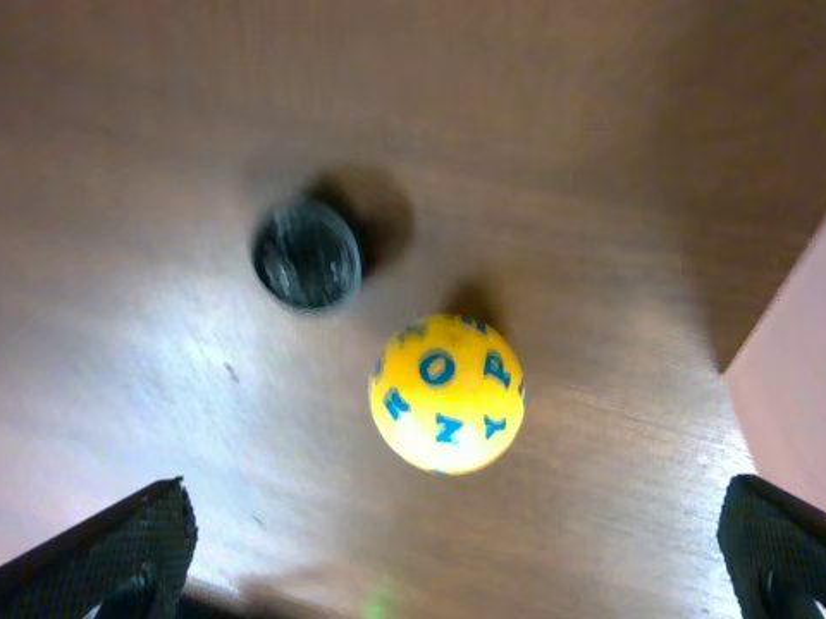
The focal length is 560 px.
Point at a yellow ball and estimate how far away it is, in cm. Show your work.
Position in the image: (446, 386)
Edges: (438, 472), (455, 317)
Apparent span = √((455 - 438)² + (472 - 317)²) = 156 px
Physical span ≈ 6.1 cm
Distance from the camera = focal length · physical span / apparent span = 560 · 6.1 / 156 = 21.9 cm
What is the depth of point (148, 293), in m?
0.298
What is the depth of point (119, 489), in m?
0.375
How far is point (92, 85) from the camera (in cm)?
25.5
